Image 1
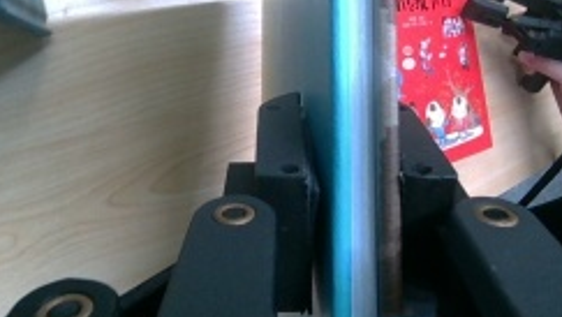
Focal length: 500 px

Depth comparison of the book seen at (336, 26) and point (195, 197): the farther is point (195, 197).
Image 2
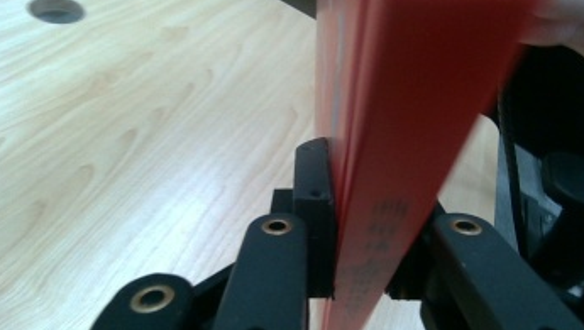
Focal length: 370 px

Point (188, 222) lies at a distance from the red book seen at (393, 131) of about 26.3 centimetres.
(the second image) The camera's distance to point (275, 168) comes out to 34.9 centimetres.
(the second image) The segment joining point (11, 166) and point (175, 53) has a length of 19.5 centimetres.
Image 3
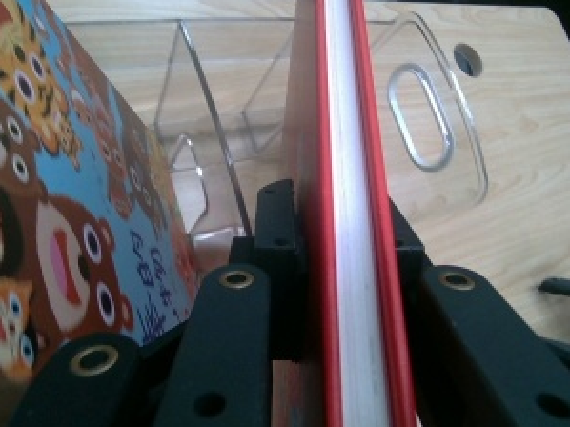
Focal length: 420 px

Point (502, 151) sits 51.1 centimetres from the camera.
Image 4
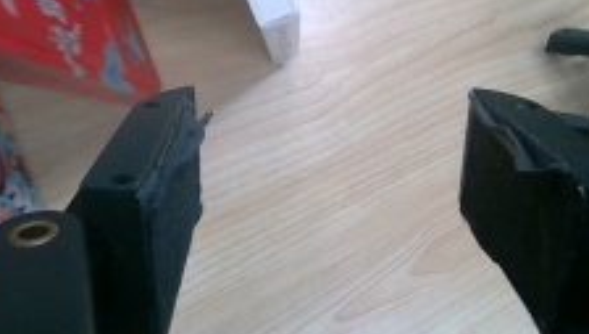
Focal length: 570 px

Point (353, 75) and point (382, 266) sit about 11.7 centimetres from each other.
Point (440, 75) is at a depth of 38.6 centimetres.
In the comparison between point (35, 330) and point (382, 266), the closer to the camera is point (35, 330).
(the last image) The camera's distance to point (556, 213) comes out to 7.8 centimetres.
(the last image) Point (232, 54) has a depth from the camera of 31.8 centimetres.
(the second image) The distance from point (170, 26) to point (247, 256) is 43.0 centimetres.
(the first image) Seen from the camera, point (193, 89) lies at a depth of 34.0 centimetres.
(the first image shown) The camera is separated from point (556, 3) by 48.1 centimetres.
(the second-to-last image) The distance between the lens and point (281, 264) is 8.1 centimetres.
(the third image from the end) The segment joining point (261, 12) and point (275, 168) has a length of 27.3 centimetres.
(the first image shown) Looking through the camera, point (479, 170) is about 52.7 centimetres away.
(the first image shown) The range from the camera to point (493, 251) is 6.6 centimetres.
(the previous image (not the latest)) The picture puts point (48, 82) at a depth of 12.4 centimetres.
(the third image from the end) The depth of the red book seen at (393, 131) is 5.0 centimetres.
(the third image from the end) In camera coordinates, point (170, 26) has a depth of 43.3 centimetres.
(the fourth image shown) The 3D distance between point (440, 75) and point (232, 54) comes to 14.9 centimetres.
